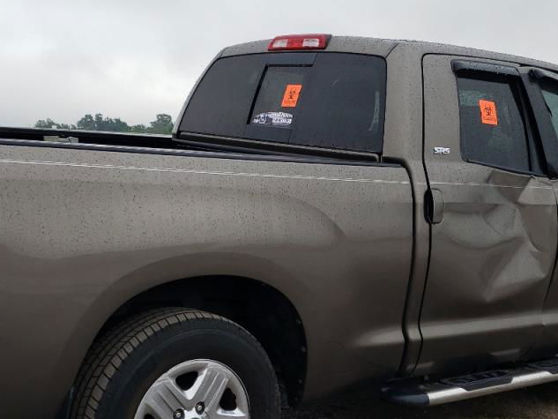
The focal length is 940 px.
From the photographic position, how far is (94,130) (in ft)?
17.8

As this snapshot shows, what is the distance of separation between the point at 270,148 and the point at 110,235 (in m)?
1.64

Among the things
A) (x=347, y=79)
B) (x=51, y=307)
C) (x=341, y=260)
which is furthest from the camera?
(x=347, y=79)

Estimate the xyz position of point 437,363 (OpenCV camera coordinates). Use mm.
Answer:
(706, 686, 4139)

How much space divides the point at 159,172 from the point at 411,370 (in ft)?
5.10

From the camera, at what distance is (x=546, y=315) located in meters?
4.55

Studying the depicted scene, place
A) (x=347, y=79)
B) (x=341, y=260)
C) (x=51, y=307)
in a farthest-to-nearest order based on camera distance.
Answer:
(x=347, y=79), (x=341, y=260), (x=51, y=307)

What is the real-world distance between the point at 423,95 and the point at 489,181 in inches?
19.3

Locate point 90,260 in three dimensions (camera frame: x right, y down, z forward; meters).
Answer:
(-0.60, 0.16, 2.98)

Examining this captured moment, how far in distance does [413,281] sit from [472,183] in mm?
544

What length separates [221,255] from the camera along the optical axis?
3.31 m

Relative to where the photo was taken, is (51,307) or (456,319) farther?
(456,319)

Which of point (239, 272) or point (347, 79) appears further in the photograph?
point (347, 79)

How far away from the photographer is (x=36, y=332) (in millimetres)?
2903

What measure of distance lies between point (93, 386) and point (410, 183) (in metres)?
1.60

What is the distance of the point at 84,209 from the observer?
9.78 ft

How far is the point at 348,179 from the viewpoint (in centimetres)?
371

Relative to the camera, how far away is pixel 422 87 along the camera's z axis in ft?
13.6

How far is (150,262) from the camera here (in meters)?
3.13

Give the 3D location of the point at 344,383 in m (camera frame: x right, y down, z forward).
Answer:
(0.27, 0.72, 3.87)

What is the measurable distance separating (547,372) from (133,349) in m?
2.30

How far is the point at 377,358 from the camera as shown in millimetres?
3905
